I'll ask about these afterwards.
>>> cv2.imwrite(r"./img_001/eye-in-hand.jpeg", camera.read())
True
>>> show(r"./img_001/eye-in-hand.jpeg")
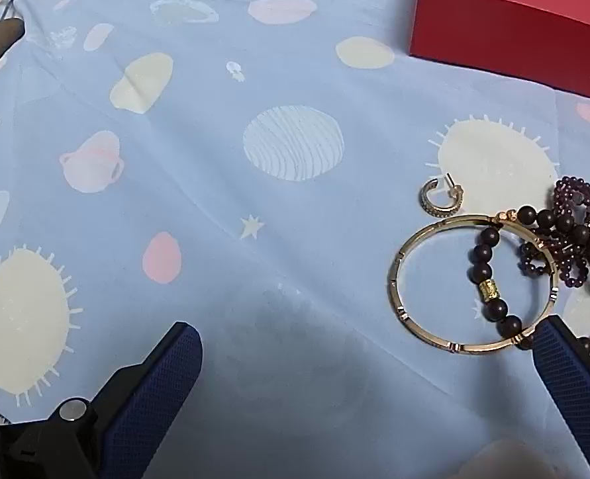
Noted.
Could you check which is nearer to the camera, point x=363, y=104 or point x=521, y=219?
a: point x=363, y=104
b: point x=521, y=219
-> b
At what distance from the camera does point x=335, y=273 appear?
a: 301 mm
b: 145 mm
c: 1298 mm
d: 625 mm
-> b
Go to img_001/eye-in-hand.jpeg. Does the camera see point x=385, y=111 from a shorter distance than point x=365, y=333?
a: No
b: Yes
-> a
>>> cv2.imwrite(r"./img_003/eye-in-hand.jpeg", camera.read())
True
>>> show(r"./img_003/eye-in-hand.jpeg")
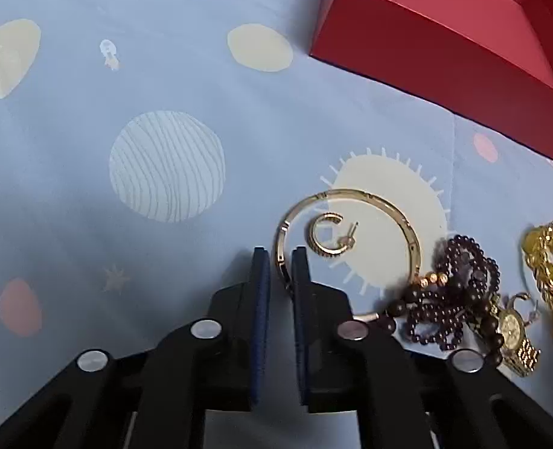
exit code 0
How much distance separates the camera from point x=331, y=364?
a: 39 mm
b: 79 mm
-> b
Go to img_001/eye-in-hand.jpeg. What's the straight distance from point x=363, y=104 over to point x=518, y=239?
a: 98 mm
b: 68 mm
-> a
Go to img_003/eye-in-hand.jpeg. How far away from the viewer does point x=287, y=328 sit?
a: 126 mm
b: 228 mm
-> a
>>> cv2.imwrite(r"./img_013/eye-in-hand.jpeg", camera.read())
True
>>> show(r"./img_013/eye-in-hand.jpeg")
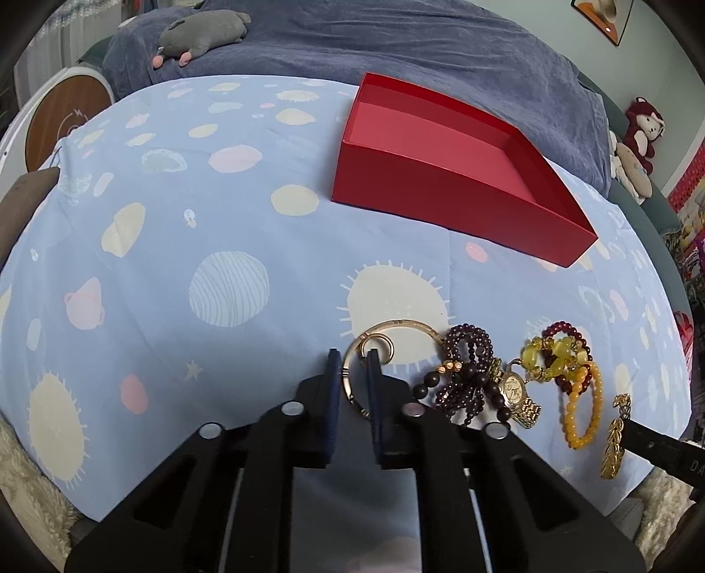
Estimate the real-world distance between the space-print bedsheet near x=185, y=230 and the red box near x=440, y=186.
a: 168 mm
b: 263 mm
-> a
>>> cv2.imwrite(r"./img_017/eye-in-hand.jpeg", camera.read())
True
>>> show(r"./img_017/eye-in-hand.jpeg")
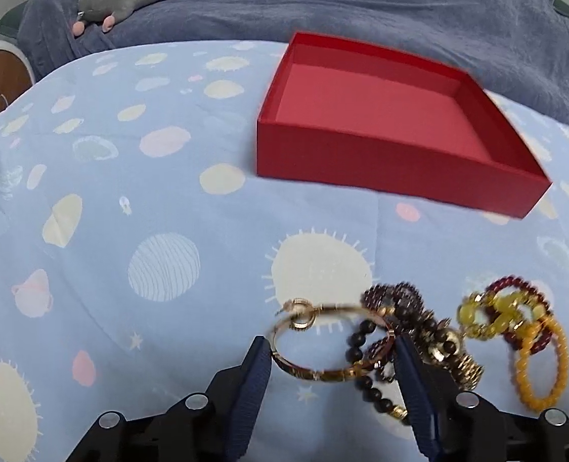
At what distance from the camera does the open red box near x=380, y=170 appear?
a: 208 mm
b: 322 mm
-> a
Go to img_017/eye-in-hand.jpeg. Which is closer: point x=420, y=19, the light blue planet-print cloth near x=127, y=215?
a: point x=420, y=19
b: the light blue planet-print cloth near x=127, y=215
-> b
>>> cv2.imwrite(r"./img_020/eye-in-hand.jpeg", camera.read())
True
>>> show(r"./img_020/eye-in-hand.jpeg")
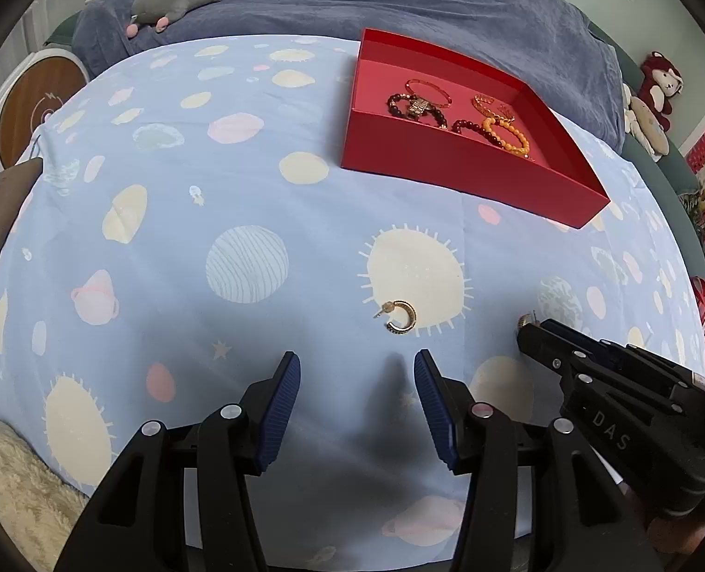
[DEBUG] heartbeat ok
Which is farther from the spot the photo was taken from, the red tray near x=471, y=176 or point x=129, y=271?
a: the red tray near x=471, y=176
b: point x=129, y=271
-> a
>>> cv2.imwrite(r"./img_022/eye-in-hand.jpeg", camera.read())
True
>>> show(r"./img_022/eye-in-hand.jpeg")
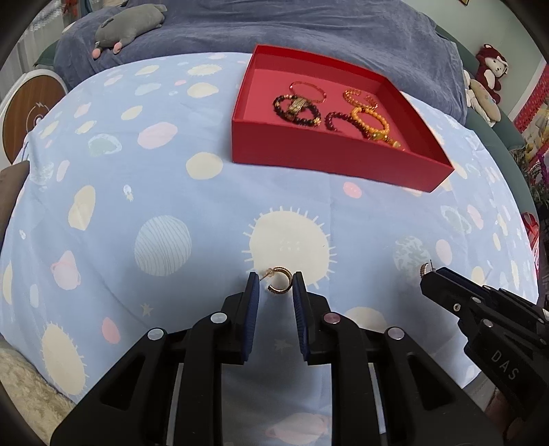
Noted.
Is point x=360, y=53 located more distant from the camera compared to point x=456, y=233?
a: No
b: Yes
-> b
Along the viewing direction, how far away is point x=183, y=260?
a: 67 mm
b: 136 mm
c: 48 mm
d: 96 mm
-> b
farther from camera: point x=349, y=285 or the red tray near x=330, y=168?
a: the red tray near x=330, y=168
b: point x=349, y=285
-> a
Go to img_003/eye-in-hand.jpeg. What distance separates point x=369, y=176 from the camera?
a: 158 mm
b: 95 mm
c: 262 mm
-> a
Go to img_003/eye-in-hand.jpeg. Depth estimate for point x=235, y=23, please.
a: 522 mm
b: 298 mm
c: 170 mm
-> c
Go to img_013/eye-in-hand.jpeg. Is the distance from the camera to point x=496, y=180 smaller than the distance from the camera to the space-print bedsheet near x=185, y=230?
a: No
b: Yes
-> a
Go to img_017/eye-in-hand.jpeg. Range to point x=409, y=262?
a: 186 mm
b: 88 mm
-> a
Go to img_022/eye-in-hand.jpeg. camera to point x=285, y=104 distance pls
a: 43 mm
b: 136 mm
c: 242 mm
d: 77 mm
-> c
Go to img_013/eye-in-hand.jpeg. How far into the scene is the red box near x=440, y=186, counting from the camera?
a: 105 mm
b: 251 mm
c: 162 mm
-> c
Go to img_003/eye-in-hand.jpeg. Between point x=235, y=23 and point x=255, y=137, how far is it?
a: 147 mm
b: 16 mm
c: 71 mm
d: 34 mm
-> c
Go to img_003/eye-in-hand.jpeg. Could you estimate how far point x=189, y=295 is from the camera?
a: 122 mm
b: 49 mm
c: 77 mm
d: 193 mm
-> a
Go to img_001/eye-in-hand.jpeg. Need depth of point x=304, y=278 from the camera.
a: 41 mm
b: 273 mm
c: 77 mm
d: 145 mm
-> d
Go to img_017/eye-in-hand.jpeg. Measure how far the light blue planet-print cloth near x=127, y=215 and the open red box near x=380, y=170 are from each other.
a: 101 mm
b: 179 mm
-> b
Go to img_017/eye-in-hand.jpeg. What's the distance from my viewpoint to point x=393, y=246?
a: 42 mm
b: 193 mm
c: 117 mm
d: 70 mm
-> b
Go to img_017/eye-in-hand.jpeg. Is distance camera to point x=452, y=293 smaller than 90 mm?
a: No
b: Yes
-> a
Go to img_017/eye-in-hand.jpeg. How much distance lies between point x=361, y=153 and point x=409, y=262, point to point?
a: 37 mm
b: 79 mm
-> b
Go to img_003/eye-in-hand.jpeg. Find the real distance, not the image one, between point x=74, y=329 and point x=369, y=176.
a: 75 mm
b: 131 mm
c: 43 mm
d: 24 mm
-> b
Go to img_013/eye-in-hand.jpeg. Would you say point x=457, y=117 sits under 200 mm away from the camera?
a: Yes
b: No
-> b
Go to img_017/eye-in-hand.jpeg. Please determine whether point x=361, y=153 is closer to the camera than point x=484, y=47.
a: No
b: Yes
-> b
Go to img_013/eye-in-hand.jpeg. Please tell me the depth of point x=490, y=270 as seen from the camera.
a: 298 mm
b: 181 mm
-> b
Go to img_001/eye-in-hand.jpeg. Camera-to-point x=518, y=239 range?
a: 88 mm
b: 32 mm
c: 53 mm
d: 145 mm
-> d
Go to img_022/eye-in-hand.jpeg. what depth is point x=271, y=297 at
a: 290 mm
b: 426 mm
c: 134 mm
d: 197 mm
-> c
